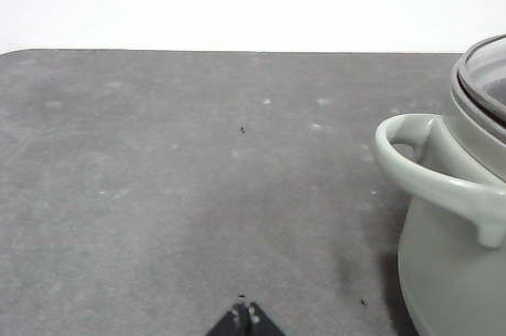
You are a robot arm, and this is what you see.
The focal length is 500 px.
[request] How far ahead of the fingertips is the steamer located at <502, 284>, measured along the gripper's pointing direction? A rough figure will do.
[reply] 6 cm
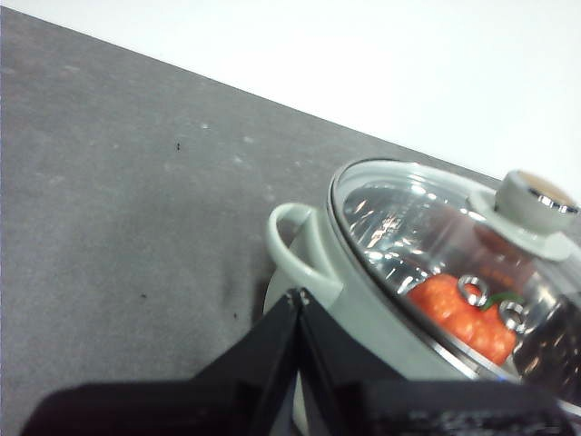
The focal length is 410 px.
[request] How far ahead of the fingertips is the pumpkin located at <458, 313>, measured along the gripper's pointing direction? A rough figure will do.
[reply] 13 cm
